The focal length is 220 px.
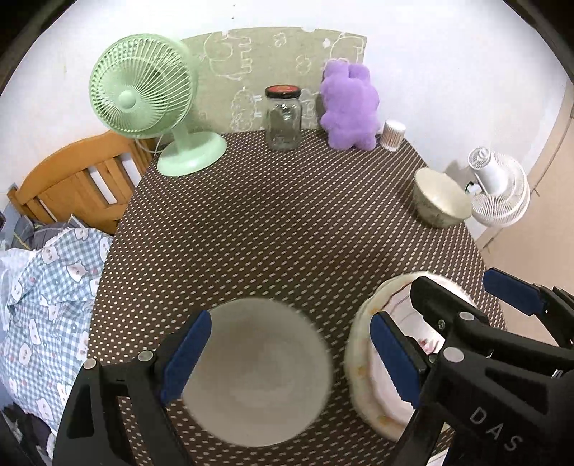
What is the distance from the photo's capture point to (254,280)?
28.4 centimetres

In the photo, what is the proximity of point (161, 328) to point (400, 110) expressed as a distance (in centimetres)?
72.3

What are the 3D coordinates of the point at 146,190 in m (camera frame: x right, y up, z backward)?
(-0.299, 0.125, -0.382)

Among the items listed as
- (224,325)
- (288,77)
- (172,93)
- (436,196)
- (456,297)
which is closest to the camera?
(456,297)

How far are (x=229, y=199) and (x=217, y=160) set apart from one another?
13.7cm

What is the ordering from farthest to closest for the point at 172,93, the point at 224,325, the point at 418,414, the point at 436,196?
the point at 436,196
the point at 172,93
the point at 224,325
the point at 418,414

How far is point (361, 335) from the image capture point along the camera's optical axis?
0.671 feet

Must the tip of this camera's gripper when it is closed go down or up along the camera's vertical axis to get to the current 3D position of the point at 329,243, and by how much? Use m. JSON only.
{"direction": "up", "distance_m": 0.043}

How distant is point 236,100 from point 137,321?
0.51 meters

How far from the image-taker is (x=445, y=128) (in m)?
0.50

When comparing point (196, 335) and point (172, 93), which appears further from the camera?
point (172, 93)

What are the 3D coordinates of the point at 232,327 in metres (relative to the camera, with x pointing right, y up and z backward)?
(-0.047, -0.065, -0.171)

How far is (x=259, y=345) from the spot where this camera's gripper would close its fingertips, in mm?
63

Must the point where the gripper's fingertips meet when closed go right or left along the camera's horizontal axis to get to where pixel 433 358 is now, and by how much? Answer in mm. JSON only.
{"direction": "right", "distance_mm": 53}

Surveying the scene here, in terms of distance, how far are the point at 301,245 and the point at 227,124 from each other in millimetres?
403

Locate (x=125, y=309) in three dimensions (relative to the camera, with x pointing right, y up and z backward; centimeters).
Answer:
(-24.0, -8.9, -24.9)

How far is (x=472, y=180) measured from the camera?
1.700ft

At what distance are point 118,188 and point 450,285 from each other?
0.87 meters

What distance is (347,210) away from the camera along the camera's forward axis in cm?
35.6

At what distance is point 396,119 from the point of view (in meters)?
0.50

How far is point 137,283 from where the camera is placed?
0.27 metres

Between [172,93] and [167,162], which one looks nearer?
[172,93]

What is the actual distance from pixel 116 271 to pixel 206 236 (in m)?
0.17

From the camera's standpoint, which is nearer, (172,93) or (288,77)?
(172,93)

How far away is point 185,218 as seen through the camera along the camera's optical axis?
34.0cm

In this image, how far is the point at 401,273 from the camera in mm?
292

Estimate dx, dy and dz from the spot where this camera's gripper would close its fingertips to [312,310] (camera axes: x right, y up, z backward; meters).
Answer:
(0.029, -0.041, -0.133)
